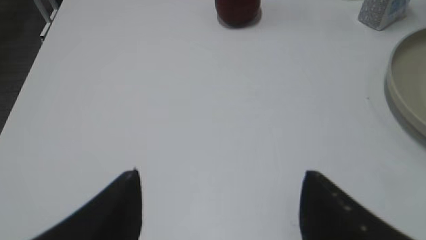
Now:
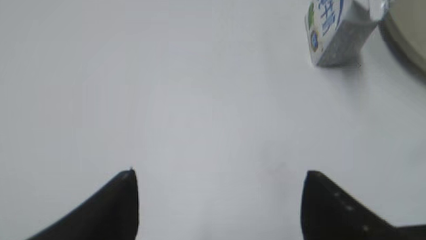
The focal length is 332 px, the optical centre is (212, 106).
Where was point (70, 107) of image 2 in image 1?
[113, 148]
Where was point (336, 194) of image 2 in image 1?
on the gripper
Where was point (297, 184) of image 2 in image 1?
hidden
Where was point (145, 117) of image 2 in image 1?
[179, 158]
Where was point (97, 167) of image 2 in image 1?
hidden
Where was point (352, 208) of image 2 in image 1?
on the gripper
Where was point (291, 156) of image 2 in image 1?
hidden
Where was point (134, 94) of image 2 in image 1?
[170, 138]
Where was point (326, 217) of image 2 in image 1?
on the gripper
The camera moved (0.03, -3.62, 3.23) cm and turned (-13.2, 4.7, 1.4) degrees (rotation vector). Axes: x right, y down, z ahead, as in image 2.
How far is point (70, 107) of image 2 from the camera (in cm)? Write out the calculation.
In image 1: (113, 148)
Lens distortion: small
Corrected for the turn = (113, 148) rotated by (13.2, -4.7, -1.4) degrees = (83, 74)
Parallax in y = 74 − 107 = -33 px
Pixels from centre = 74 − 106 = -32 px
Depth = (focal length × move down − pixels from centre × move ahead) ÷ parallax = (332 × (-3.62) − (-32) × 3.23) ÷ (-33) = (-1201.84 − (-103.36)) ÷ (-33) = -1098.48 ÷ (-33) = 33.3 cm
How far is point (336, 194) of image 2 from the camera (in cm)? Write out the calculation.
In image 1: it moves with the camera, so can't triangulate
Depth by eye ≈ 9.8 cm
